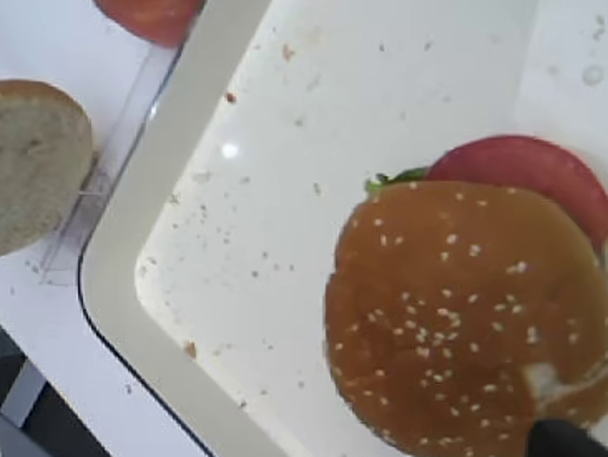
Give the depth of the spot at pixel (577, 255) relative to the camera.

8.5 inches

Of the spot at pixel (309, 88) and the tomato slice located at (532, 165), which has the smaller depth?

the tomato slice located at (532, 165)

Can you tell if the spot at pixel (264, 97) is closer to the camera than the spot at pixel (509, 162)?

no

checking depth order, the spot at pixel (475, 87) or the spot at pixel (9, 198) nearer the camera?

the spot at pixel (475, 87)

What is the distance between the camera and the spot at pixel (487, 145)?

9.5 inches

